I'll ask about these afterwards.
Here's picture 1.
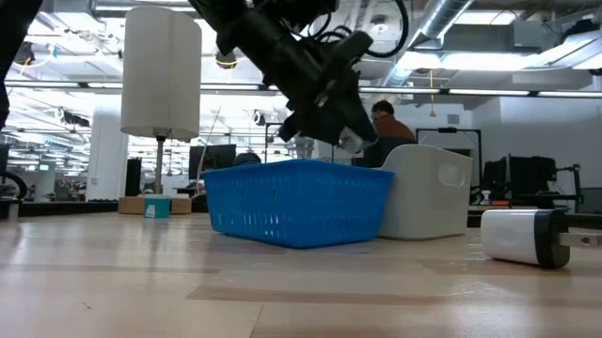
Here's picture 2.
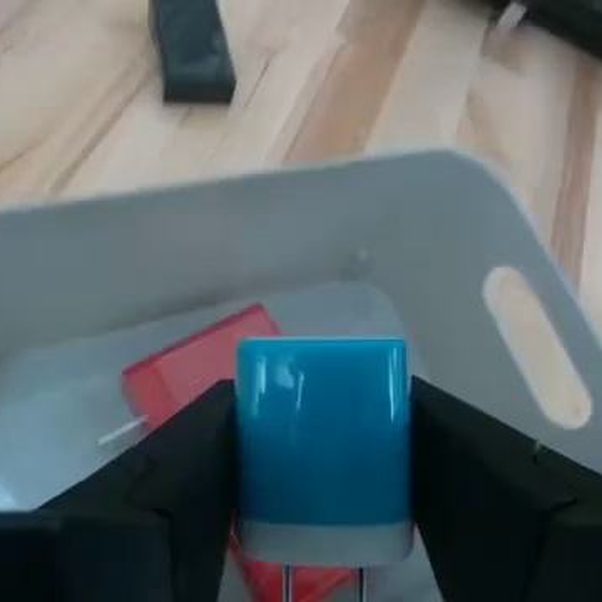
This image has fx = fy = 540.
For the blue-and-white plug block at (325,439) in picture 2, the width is three centimetres.
